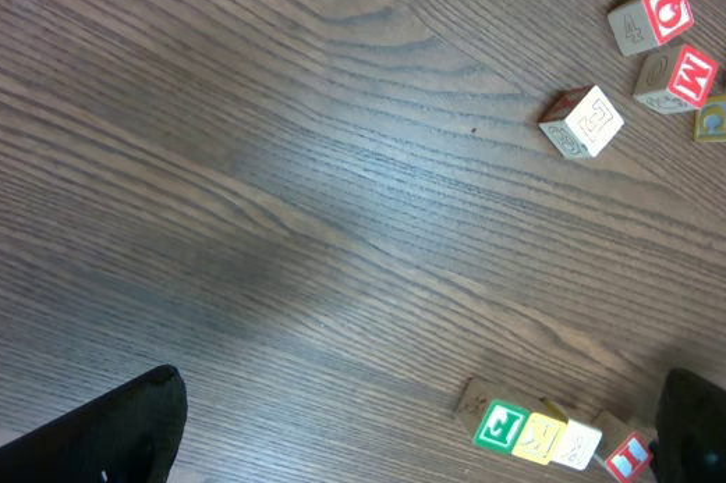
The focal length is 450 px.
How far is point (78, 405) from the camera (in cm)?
23.1
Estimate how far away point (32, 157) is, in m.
0.210
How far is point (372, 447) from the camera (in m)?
0.283
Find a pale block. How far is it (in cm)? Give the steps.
Position in the image: (583, 121)
Edge pixels: (555, 145), (607, 102)
Size in pixels = √((607 - 555)² + (145 - 102)²) = 67 px
Real size ≈ 3.8 cm
Distance = focal length × real size / size in pixels = 450 × 3.8 / 67 = 25.5 cm
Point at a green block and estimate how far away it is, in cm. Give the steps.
Position in the image: (505, 418)
Edge pixels: (491, 448), (511, 404)
Size in pixels = √((511 - 491)² + (448 - 404)²) = 48 px
Real size ≈ 3.0 cm
Distance = focal length × real size / size in pixels = 450 × 3.0 / 48 = 28.1 cm
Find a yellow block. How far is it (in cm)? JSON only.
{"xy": [535, 447], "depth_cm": 28.1}
